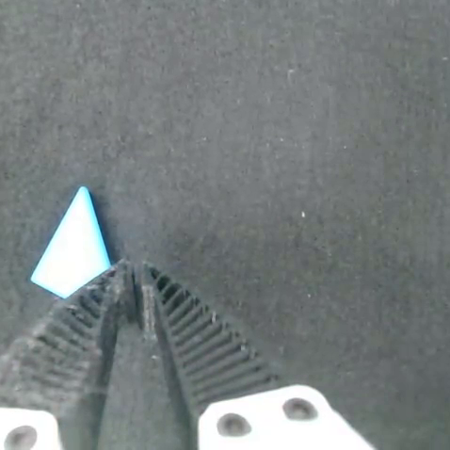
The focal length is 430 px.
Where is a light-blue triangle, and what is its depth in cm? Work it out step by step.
Location: (75, 256)
Opposite edges: (54, 232), (109, 262)
Span in pixels = sqrt((109 - 54)**2 + (262 - 232)**2) = 63 px
Physical span ~ 2.1 cm
Distance from the camera = focal length * physical span / span in pixels = 430 * 2.1 / 63 = 14.3 cm
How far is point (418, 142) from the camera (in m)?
0.158
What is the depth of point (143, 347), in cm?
14.6
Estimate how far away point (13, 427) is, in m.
0.072
